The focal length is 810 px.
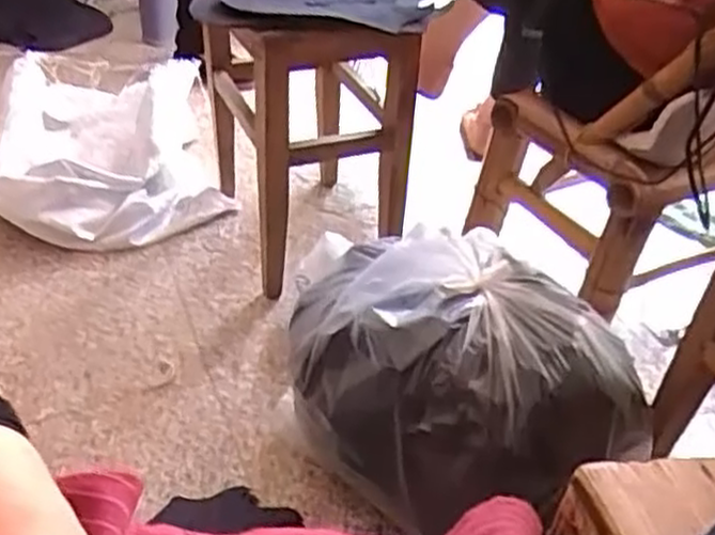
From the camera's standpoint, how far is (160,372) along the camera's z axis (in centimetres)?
105.9

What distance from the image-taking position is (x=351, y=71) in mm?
1203

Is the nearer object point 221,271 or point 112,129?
point 221,271

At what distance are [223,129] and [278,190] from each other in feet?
0.727

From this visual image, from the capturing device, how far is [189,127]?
1.415 m

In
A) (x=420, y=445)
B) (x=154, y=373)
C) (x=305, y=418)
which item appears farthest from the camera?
(x=154, y=373)

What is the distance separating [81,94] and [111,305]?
52.2 cm

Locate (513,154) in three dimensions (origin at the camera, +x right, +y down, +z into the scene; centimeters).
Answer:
(23.2, -16.9, 121.7)

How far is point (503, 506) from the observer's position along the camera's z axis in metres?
0.475

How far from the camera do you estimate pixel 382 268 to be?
819 millimetres

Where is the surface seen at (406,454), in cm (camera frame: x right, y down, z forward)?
(4.7, 18.0, 78.8)

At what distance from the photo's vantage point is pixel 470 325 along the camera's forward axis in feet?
2.603

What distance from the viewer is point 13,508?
28.8 centimetres

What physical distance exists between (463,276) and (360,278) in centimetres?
10.5

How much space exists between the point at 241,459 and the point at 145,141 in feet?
2.027

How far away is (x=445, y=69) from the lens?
1549mm

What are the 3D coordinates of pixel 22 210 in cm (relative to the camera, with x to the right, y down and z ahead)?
(-50.6, -8.5, 119.1)

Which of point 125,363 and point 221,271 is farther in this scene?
point 221,271

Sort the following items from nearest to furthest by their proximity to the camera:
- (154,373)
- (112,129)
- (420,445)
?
(420,445) → (154,373) → (112,129)

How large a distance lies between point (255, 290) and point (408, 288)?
0.427 meters

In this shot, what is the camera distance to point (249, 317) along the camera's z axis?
1159 mm

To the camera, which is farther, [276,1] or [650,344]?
[650,344]

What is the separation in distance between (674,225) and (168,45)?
1.069m
